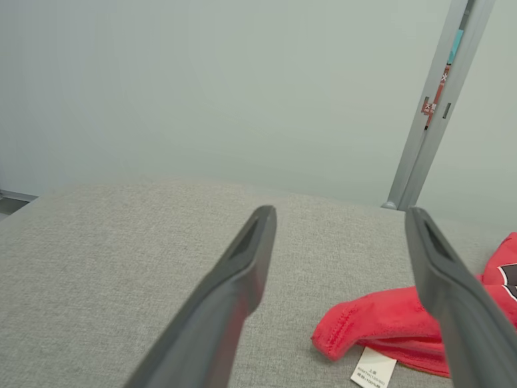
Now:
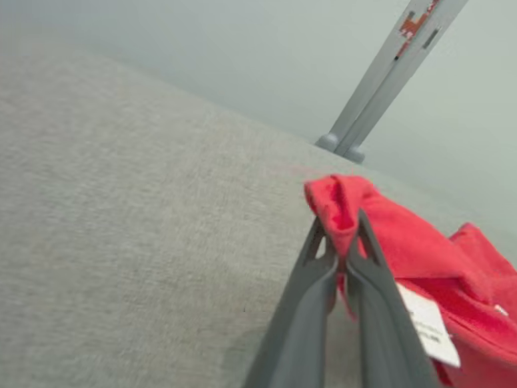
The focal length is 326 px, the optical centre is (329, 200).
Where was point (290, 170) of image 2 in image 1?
[371, 222]
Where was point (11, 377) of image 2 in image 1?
[269, 330]
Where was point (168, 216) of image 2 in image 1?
[311, 256]
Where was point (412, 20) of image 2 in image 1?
[428, 102]
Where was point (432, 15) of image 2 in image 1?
[444, 88]
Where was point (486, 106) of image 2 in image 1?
[512, 145]
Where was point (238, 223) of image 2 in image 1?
[349, 255]
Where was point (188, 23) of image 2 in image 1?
[270, 148]
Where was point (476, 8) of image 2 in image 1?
[475, 79]
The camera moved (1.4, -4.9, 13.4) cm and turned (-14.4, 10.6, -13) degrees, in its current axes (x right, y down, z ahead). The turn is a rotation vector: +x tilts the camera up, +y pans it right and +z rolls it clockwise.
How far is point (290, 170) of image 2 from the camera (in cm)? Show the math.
Same point in image 1: (371, 222)
Lens distortion: small
With the camera's turn undone = (371, 222) rotated by (14.4, -10.6, 13) degrees = (314, 142)
Shift in y = 142 − 170 = -28 px
Pixels from centre = 142 − 200 = -58 px
Depth = (focal length × move down − pixels from centre × move ahead) ÷ shift = (326 × (-4.9) − (-58) × 13.4) ÷ (-28) = (-1597.4 − (-777.2)) ÷ (-28) = -820.2 ÷ (-28) = 29.3 cm
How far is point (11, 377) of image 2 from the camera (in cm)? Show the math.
Same point in image 1: (269, 330)
Lens distortion: too large to triangulate
Estimated depth ≈ 11.7 cm
